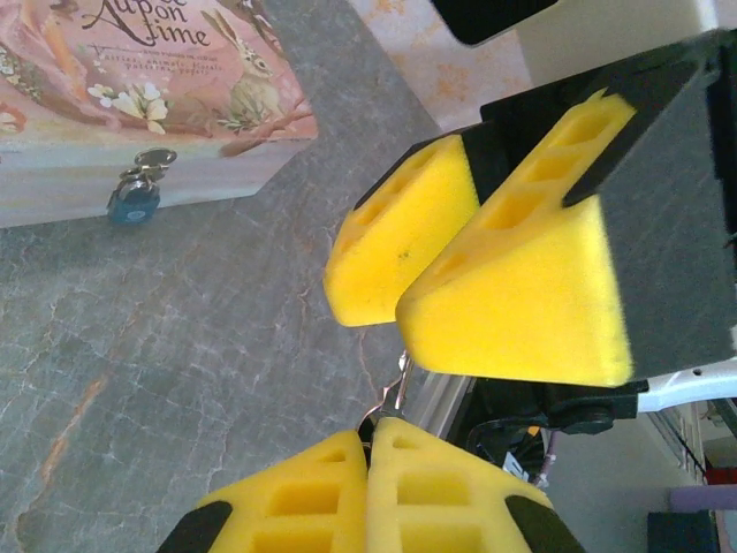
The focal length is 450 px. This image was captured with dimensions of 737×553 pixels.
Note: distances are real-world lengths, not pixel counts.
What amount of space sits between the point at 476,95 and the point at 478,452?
46.2cm

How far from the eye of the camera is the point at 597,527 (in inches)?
20.83

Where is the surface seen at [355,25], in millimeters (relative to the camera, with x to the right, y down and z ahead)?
(-10, -325, 582)

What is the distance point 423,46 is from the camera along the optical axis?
62.2 centimetres

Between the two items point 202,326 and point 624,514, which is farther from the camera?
point 624,514

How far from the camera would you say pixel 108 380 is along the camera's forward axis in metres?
0.25

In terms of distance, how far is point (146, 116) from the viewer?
23.2 cm

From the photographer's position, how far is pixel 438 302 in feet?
0.27

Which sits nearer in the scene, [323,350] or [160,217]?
[160,217]

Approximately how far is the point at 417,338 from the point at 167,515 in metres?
0.23

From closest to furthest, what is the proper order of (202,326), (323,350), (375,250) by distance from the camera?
(375,250) < (202,326) < (323,350)

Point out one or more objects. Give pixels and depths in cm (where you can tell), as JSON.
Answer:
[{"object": "key", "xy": [400, 383]}, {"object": "padlock", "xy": [134, 203], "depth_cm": 26.2}, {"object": "pink box", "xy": [150, 82], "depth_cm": 24.1}]

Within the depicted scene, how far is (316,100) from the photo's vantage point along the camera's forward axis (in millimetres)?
470

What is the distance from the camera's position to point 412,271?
0.422 ft

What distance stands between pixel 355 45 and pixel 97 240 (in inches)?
16.64

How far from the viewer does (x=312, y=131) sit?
0.31 metres

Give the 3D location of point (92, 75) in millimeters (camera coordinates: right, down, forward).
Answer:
(-133, -99, 220)

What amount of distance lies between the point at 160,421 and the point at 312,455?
220 mm
